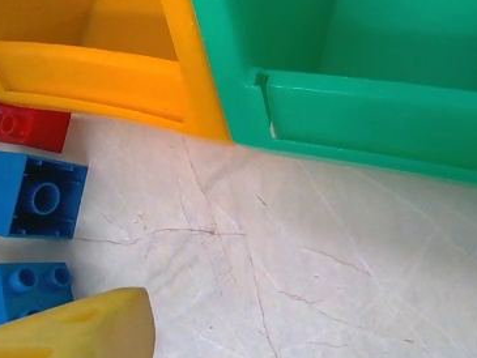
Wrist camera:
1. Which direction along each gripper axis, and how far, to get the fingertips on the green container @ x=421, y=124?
right by 2.6 centimeters, up by 1.5 centimeters, forward by 4.7 centimeters
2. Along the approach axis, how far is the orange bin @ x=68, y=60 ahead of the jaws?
around 9.8 centimeters
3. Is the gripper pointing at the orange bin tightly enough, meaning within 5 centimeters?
no
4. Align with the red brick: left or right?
left
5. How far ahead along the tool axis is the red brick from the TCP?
around 12.7 centimeters
